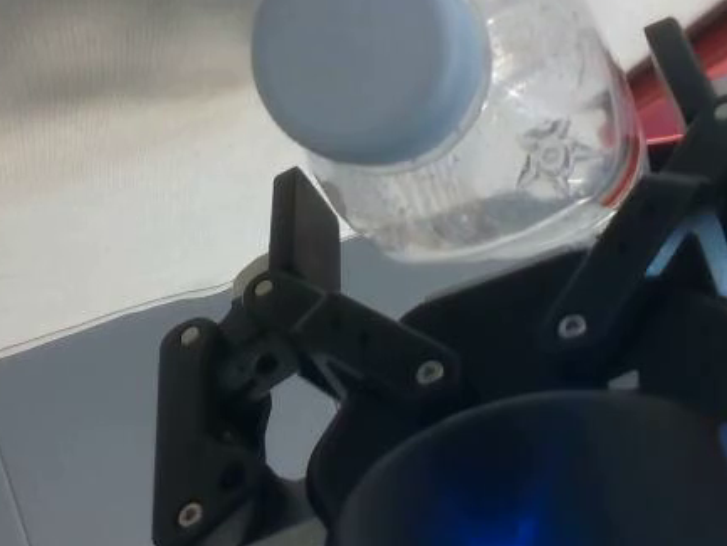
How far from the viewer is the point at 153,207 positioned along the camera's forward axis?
0.366m

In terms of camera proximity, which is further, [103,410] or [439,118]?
[103,410]

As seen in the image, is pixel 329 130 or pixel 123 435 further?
pixel 123 435

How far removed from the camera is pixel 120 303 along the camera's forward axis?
0.602 meters

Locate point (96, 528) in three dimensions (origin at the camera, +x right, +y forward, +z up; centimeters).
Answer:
(-32.1, 123.4, -30.6)

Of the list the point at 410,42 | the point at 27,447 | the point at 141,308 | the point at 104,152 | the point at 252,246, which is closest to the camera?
the point at 410,42

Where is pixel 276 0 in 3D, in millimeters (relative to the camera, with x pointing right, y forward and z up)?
(-12, 144, 38)

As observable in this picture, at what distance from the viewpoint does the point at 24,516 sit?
121.4cm

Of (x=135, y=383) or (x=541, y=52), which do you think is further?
(x=135, y=383)

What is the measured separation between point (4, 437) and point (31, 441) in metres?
0.030

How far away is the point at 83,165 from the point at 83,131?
0.032 meters

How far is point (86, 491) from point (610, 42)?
1023mm

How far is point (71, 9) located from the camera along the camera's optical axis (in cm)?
17.6

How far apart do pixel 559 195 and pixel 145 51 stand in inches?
3.48

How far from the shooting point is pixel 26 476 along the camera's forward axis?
1.214 m

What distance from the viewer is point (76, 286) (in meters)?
0.481

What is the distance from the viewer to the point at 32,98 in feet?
0.695

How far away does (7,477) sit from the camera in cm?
120.9

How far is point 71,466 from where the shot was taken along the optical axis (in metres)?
1.227

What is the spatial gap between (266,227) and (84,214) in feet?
0.588

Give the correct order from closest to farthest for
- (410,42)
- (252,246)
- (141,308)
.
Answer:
1. (410,42)
2. (252,246)
3. (141,308)

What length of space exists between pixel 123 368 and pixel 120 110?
104.1 cm

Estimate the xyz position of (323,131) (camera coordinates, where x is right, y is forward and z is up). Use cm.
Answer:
(-0.6, 14.6, 2.0)
